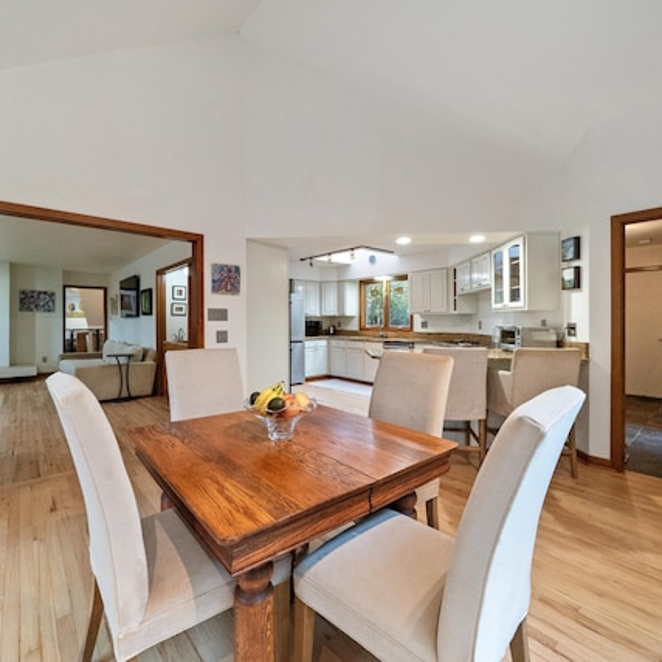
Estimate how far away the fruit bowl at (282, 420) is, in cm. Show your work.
Edge pixels: (269, 440), (313, 398)
True size: about 23.3 cm
Size in pixels = sqrt((313 - 269)^2 + (440 - 398)^2) = 61 px
Focal length: about 370 px
Distance from the camera = focal length * true size / size in pixels = 370 * 23.3 / 61 = 141.3 cm
